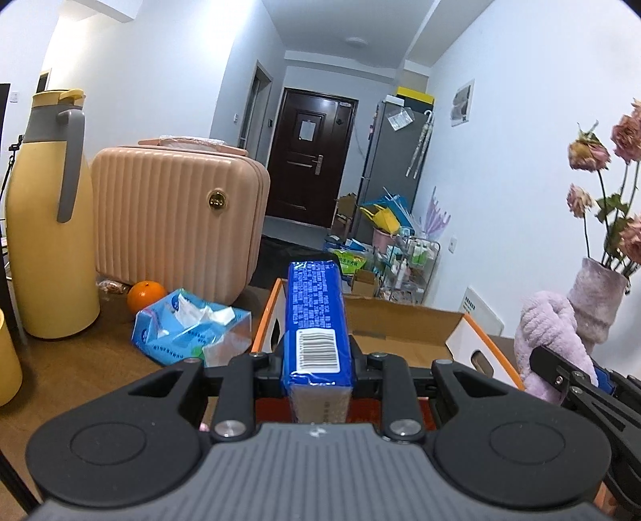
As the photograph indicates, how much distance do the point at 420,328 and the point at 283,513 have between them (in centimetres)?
49.0

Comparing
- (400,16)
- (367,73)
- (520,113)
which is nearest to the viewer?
(520,113)

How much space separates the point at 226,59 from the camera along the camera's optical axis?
2105 millimetres

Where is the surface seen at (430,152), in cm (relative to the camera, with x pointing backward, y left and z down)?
(-258.4, -106.0, -110.7)

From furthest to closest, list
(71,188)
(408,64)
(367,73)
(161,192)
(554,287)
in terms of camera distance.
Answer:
(367,73) → (408,64) → (554,287) → (161,192) → (71,188)

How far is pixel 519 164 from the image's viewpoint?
1.10 metres

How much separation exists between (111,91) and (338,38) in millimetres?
2791

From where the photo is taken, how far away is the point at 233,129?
9.442ft

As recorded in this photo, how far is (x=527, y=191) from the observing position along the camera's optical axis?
3.419ft

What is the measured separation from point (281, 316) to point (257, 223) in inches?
6.07

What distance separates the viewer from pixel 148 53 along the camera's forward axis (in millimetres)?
2050

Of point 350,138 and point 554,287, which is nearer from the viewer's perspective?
point 554,287

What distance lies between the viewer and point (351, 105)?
4.16 m

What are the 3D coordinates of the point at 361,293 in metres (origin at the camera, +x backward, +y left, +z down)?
(-2.161, -0.307, 0.186)

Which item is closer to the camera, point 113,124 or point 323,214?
point 113,124

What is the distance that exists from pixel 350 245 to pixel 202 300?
253.3cm

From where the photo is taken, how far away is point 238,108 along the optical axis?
9.274 feet

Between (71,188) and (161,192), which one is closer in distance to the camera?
(71,188)

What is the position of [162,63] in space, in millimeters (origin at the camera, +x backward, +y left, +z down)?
(-2094, 1518, -1976)

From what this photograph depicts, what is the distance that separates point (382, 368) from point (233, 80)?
3074 mm

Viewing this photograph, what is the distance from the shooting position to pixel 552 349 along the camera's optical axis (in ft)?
0.49

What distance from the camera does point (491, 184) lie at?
137.5 centimetres

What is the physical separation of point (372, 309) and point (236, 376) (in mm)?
407
